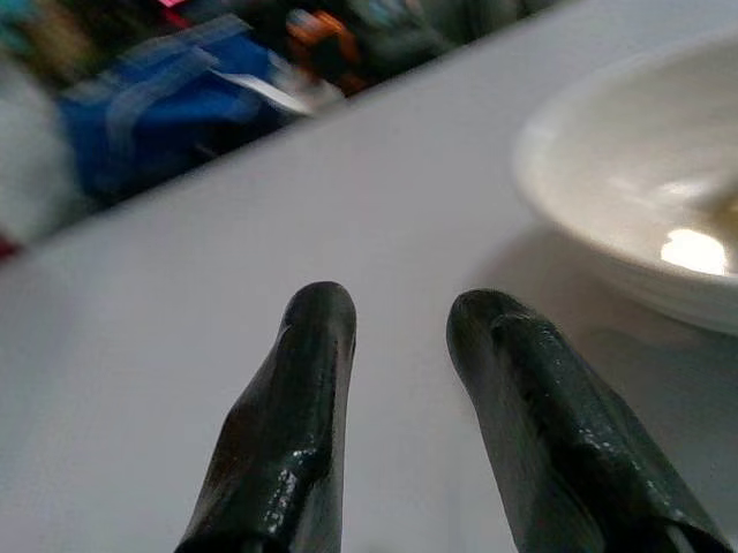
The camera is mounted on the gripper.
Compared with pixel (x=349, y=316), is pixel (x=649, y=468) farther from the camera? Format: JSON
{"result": false}
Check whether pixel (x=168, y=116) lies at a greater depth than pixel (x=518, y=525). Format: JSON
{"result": true}
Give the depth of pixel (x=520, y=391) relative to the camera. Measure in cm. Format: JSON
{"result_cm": 6.7}
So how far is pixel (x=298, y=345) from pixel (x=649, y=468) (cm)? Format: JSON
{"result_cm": 5.0}
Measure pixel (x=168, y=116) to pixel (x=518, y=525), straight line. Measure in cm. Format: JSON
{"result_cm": 59.1}
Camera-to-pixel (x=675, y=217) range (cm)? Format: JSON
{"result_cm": 20.3}
